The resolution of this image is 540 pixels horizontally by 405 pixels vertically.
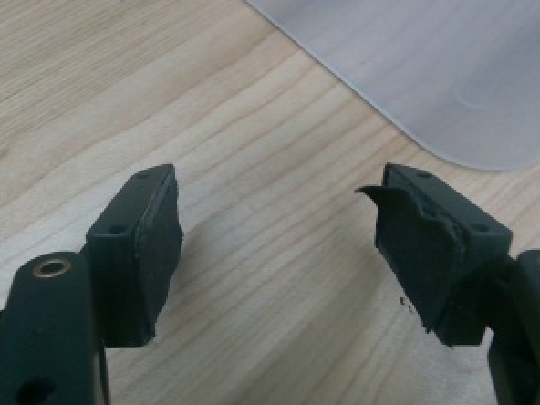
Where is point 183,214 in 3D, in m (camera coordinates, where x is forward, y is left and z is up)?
(0.116, 0.026, -0.004)

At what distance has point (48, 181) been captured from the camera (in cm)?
11.8

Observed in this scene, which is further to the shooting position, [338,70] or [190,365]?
[338,70]

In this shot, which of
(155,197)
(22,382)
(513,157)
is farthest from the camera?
(513,157)

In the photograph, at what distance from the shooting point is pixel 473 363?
0.342 ft

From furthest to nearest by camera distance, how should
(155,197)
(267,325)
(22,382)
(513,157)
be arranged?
(513,157), (267,325), (155,197), (22,382)

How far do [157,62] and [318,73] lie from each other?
0.06 m

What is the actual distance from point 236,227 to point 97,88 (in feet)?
0.23

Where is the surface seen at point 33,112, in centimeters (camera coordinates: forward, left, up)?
(12.7, 7.9, 3.0)

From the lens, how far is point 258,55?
0.14 m

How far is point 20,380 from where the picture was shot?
4.8 cm

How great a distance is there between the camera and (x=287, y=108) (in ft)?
0.43

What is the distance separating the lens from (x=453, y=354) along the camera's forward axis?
0.344 feet

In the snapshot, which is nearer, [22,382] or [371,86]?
[22,382]

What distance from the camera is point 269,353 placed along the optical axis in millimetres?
102

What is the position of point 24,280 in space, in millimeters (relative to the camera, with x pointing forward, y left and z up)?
(64, 41, -13)

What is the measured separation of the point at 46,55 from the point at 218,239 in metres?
0.09

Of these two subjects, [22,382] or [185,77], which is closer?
[22,382]

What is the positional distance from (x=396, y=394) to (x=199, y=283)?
58 mm

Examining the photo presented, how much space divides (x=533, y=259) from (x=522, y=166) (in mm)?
70

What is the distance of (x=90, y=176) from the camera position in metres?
0.12

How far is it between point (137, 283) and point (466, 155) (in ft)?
0.35

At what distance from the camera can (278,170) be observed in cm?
12.3
